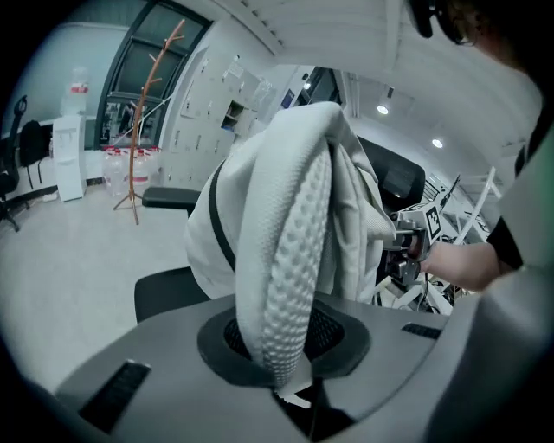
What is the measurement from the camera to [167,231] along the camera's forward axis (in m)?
1.015

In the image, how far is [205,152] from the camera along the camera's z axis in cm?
157.0

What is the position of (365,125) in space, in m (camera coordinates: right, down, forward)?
(4.304, -4.894, 4.860)

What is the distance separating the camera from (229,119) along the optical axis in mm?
1603

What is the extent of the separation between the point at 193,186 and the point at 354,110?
7.788 meters

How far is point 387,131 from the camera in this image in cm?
443.7

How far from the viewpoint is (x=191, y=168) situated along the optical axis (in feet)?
5.086

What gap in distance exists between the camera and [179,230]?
1.113 metres

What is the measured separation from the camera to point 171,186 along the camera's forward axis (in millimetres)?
1463

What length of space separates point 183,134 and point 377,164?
1896mm

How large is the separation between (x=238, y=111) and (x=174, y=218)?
1776 millimetres

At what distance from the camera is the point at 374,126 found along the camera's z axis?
4683 mm

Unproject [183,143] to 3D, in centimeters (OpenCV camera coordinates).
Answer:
(-116.8, -98.8, 124.6)
